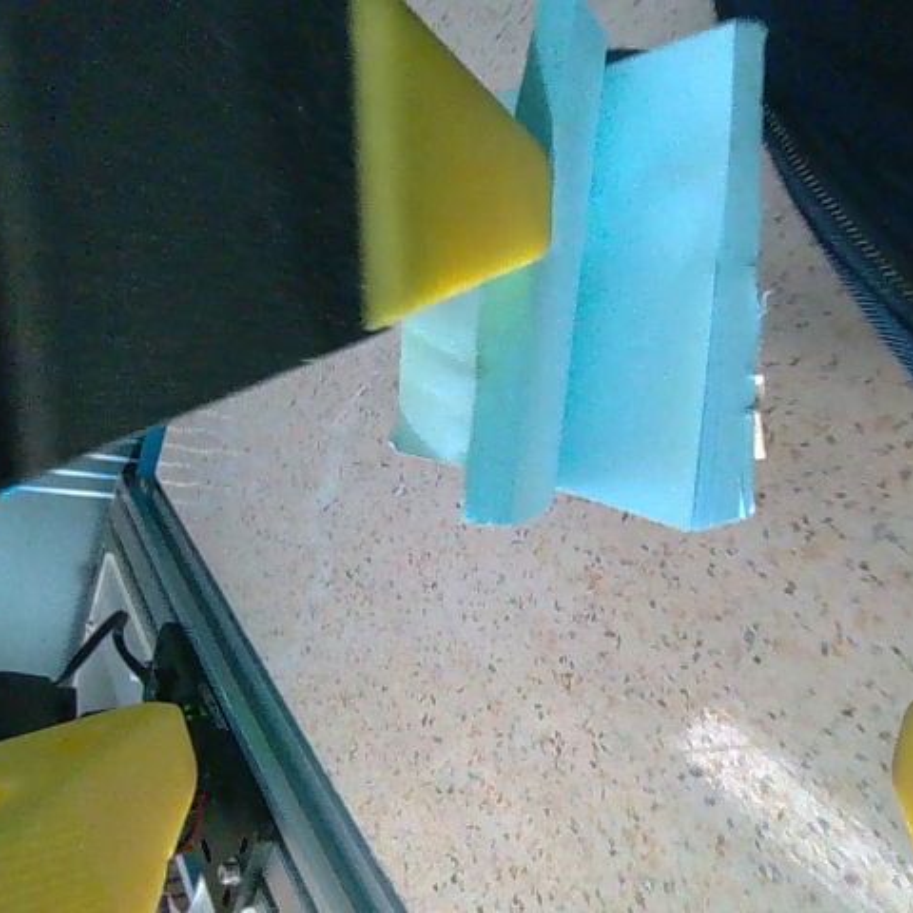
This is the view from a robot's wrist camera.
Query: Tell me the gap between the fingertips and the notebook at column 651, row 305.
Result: Approx. 6.6cm
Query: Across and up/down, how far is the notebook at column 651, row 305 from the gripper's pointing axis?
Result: 1.7cm right and 4.3cm up
